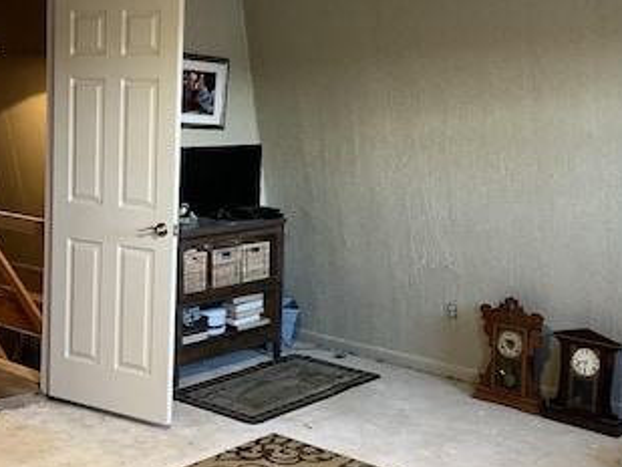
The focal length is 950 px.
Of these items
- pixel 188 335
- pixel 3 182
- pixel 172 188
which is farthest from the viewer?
pixel 3 182

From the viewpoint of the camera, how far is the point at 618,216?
4863 mm

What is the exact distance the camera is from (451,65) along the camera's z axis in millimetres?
5289

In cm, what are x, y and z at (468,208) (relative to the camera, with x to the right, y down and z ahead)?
(87, -14, 541)

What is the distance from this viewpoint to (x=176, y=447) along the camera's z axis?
426 cm

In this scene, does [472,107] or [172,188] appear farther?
[472,107]

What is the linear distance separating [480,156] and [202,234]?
5.18 feet

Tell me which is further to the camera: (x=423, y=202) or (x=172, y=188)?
(x=423, y=202)

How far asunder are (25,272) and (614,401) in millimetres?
4241

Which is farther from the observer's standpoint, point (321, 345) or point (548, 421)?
point (321, 345)

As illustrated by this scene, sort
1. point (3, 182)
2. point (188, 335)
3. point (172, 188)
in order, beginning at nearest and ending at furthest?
1. point (172, 188)
2. point (188, 335)
3. point (3, 182)

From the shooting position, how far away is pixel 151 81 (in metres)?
4.42

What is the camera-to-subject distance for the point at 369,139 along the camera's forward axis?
572 cm

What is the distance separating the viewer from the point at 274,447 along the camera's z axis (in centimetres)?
433

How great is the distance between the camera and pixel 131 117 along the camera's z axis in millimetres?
4498

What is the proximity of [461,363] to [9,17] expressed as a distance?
393cm

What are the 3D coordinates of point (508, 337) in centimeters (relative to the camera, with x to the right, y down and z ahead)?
(104, 55, 518)

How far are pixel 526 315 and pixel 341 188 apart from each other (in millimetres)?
1398

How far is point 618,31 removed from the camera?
15.4 feet

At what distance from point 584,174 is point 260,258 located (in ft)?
6.21

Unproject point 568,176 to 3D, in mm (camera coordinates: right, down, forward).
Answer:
(1310, -295, 4999)

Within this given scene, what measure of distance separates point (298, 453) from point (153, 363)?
81 cm

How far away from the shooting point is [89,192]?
4687 mm
